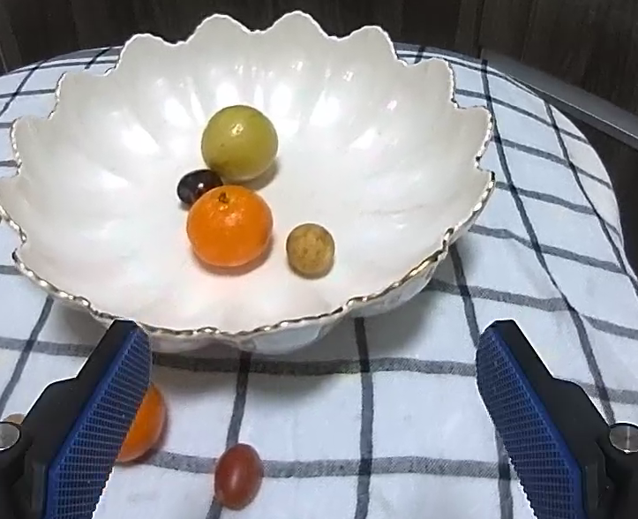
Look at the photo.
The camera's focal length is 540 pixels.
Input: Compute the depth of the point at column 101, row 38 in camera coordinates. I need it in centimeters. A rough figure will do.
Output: ~64 centimeters
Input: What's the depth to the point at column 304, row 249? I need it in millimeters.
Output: ~279 millimeters
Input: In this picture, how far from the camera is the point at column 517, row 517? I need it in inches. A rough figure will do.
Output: ~8 inches
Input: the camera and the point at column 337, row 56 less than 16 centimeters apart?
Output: nope
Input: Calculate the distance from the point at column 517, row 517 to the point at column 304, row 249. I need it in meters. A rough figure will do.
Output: ~0.17 meters
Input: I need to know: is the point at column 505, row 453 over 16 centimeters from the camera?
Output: yep
